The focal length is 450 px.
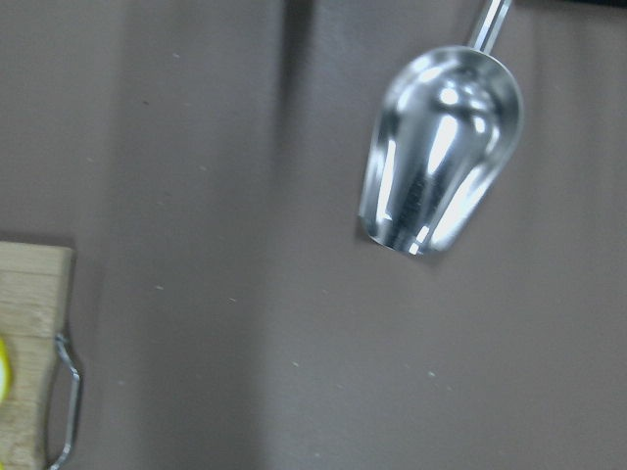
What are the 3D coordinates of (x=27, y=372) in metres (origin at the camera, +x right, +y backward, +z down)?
(-0.202, -0.318, 0.098)

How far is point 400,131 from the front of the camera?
0.32 metres

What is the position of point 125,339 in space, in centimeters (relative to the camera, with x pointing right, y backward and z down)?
(-14.1, -33.8, 7.9)

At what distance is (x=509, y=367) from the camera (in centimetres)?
34.6

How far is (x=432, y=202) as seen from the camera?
0.33 meters

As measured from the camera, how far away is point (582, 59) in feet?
1.18

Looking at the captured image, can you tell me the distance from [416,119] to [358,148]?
0.170 feet

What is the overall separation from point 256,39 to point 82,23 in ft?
0.44

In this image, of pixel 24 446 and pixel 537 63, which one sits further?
pixel 537 63

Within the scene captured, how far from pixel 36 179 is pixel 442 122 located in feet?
1.00

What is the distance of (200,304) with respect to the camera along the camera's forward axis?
34.1 cm

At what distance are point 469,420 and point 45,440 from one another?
314 mm

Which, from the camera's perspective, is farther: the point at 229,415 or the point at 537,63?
the point at 537,63

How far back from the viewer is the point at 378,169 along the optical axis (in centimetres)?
32.4

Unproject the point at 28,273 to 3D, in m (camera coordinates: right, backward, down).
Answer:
(-0.203, -0.322, 0.029)

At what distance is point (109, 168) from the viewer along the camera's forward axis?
0.34 m

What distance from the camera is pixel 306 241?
34.6 cm

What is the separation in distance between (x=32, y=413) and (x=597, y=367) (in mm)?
417

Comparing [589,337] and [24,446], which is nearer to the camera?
[24,446]

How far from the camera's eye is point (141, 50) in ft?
1.15

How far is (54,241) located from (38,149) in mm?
71
